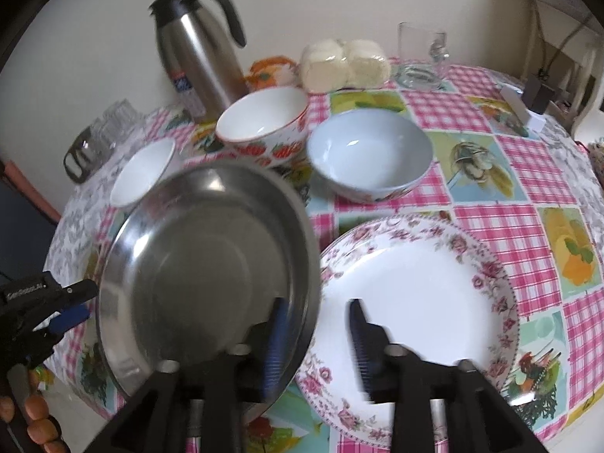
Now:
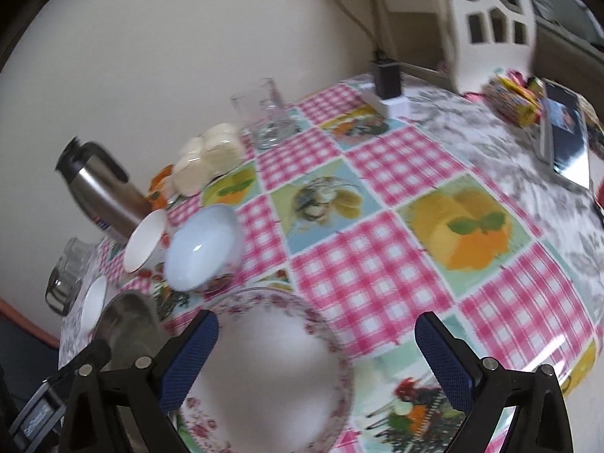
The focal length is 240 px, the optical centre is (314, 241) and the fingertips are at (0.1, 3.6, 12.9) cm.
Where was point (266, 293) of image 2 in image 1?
[449, 231]
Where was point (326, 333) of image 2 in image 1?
[500, 291]
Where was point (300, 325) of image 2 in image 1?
[469, 275]
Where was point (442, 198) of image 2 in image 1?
[563, 218]
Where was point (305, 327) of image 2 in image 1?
[472, 279]
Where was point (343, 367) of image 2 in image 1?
[508, 327]
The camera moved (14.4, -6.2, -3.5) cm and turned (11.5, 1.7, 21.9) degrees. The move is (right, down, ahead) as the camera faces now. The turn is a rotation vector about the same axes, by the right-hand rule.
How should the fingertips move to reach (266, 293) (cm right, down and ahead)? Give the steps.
Same point in image 1: (449, 231)
Lens distortion: too large to triangulate
Depth by eye ≈ 21.4 cm
Right of the camera ≈ -4.4 cm
Down from the camera ≈ 4.8 cm
Offset = (right, down, depth) − fingertips = (-4.4, 4.8, 21.4) − (0.1, 3.6, 12.9) = (-4.5, 1.2, 8.5) cm
Between the fingers? no
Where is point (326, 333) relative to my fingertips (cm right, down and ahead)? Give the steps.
Same point in image 1: (500, 291)
Lens distortion: too large to triangulate
Depth by eye ≈ 18.1 cm
Right of the camera ≈ 1.0 cm
Down from the camera ≈ 7.3 cm
Offset = (right, down, depth) − fingertips = (1.0, 7.3, 18.1) − (0.1, 3.6, 12.9) = (0.9, 3.7, 5.2) cm
Between the fingers? no
